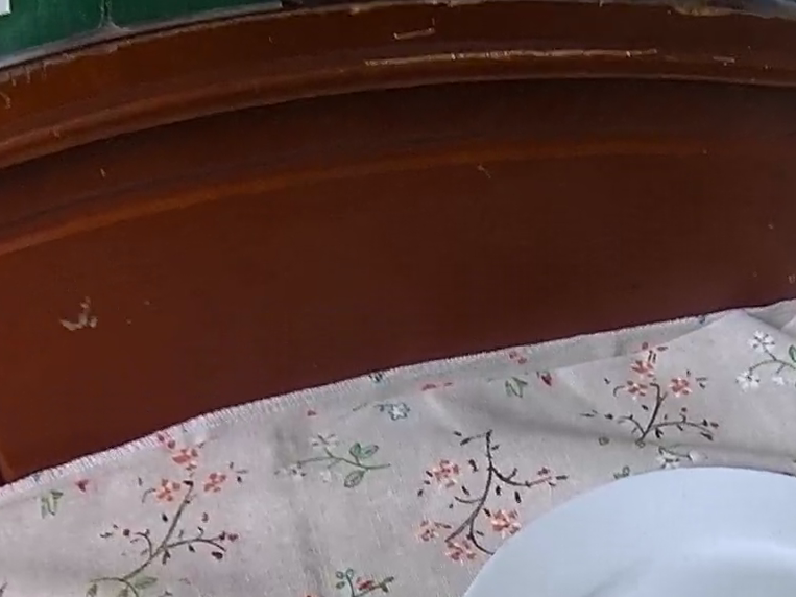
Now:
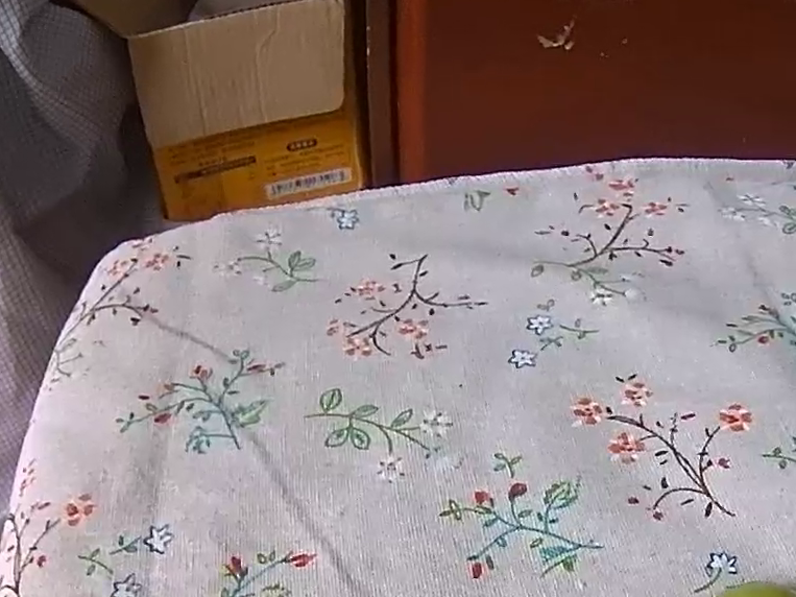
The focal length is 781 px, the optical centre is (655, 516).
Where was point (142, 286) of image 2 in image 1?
out of view
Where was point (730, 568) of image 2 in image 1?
out of view
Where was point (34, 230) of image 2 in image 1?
out of view
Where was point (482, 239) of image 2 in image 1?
[51, 555]
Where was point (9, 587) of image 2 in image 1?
out of view
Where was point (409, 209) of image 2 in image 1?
out of view
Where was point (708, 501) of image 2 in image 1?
out of view
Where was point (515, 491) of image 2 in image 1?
out of view
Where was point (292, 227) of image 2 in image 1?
out of view
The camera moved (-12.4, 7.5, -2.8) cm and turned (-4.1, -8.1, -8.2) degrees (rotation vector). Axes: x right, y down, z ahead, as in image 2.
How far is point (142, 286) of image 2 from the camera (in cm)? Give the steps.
In image 1: out of view, so can't triangulate
Depth by eye ≈ 24.1 cm
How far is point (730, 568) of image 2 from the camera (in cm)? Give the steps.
In image 1: out of view, so can't triangulate
Depth by eye ≈ 21.2 cm
